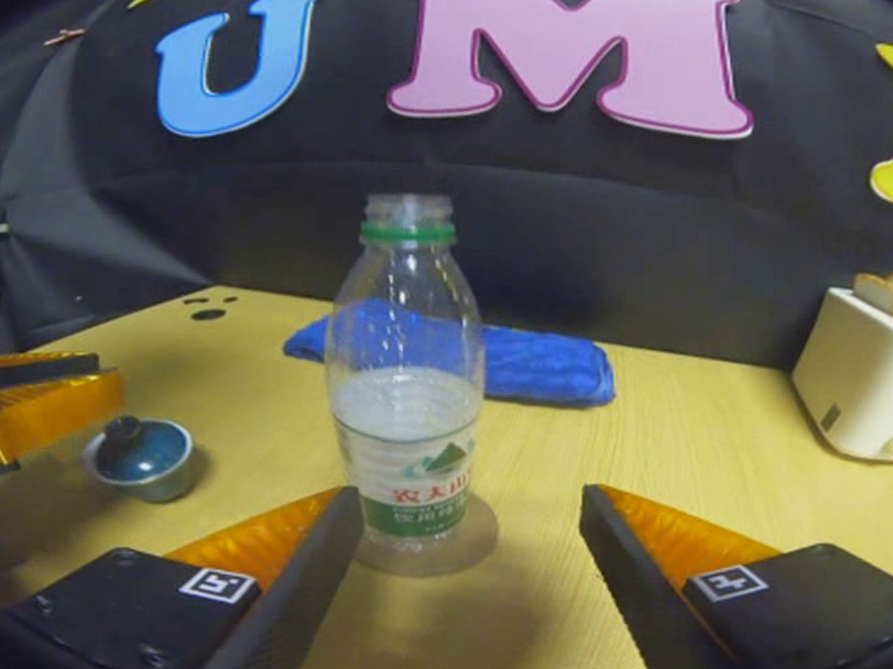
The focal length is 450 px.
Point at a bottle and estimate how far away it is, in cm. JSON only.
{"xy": [404, 351], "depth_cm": 16.3}
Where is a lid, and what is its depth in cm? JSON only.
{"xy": [137, 449], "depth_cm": 24.8}
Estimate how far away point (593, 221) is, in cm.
49.6
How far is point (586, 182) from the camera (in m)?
0.468
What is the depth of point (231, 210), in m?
0.607
